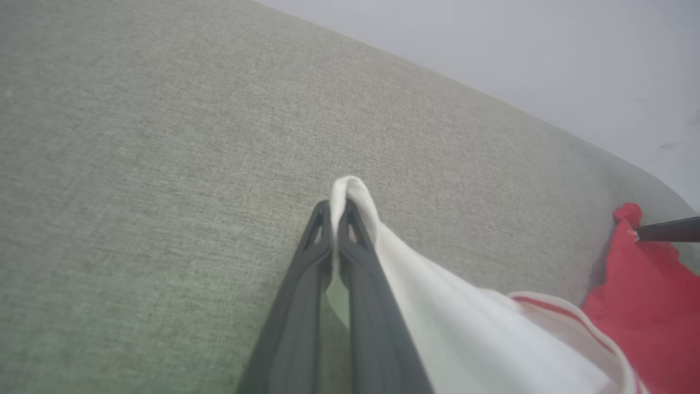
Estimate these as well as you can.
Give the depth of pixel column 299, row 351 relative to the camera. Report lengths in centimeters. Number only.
5.4
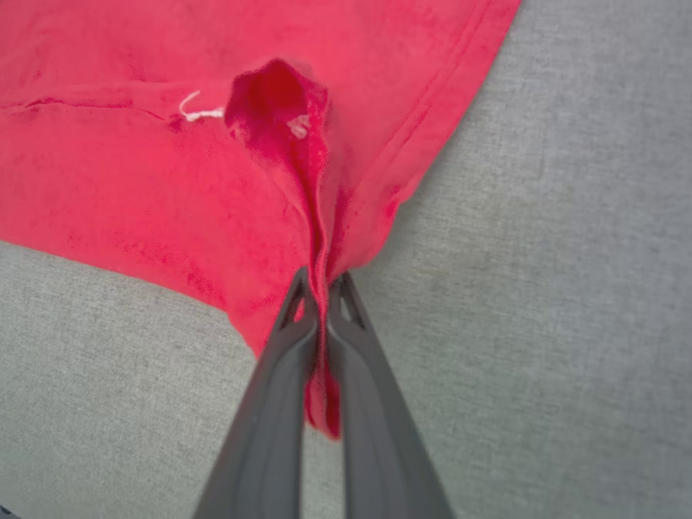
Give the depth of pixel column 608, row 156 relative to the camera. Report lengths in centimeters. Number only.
14.7
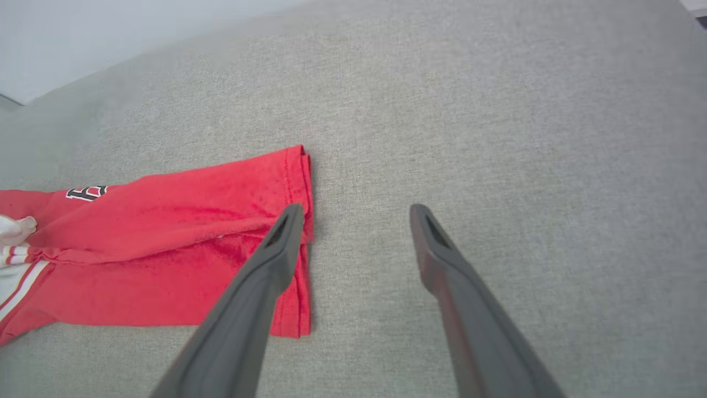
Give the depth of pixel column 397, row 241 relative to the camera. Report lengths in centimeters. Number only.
20.0
